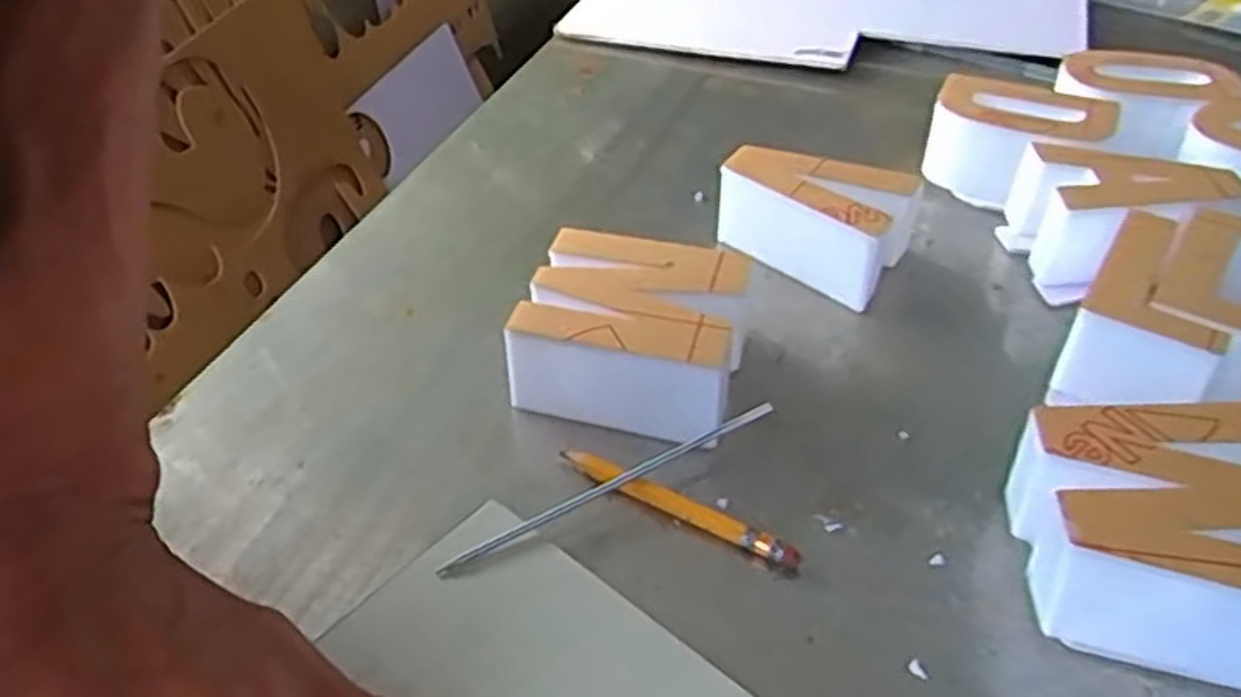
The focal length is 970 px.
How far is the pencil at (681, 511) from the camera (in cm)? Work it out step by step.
Edges: (560, 453), (800, 563)
Real span across the line of sight ≈ 9.4 cm
Apparent span = sqrt((800 - 560)^2 + (563 - 453)^2) = 264 px
Distance from the camera = focal length * real span / apparent span = 970 * 9.4 / 264 = 34.5 cm
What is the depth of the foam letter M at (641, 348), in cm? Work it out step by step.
Edges: (504, 324), (740, 359)
Real span across the line of sight ≈ 9.6 cm
Apparent span = sqrt((740 - 504)^2 + (359 - 324)^2) = 239 px
Distance from the camera = focal length * real span / apparent span = 970 * 9.6 / 239 = 39.0 cm
